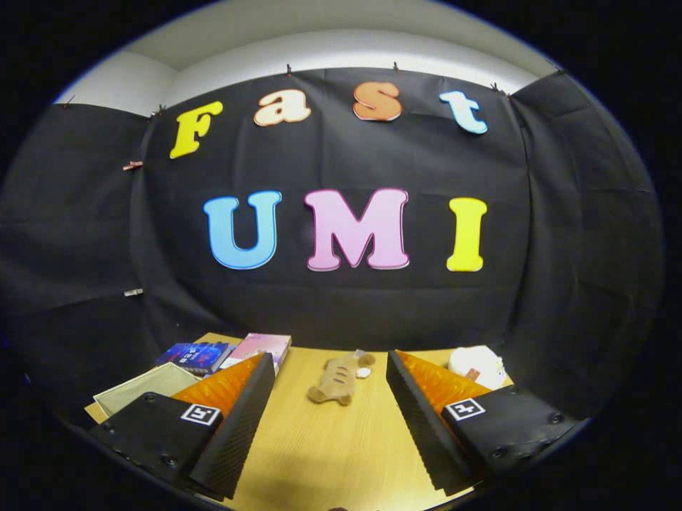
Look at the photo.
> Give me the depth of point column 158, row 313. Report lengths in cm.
89.9 cm
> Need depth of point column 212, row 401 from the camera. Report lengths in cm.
7.3 cm
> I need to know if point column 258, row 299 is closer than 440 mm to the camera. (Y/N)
N
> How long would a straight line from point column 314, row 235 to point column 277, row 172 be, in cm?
30.5 cm
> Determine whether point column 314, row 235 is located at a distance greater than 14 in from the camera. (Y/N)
Y
